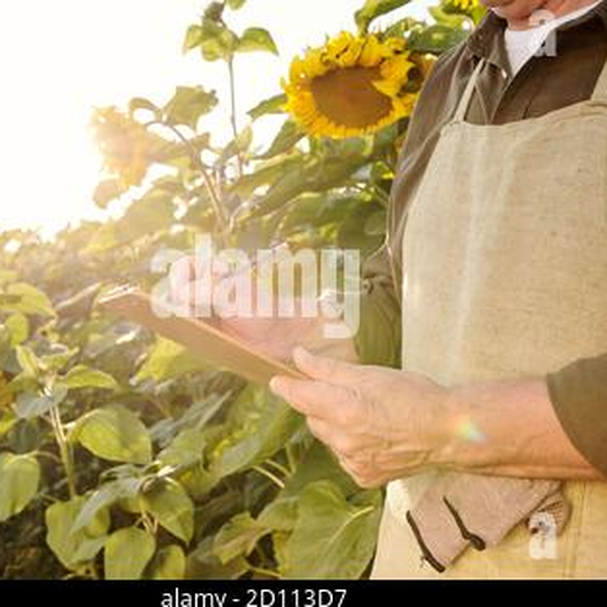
Operator: Is pixel (366,136) farther from the camera than the clipboard?
Robot: Yep.
Operator: In this picture, how far from the camera is pixel (453,515)? In meters, please. No need to be exact. Tell me briefly.
Robot: Close to 1.7 m.
Operator: From the camera's point of view, is pixel (602,532) more than 1 m away?
Robot: Yep.
Operator: Looking at this photo, what's the depth of pixel (433,433)? In meters, please. No need to be exact. Answer in a sentence.
Robot: I'd estimate 1.6 m.
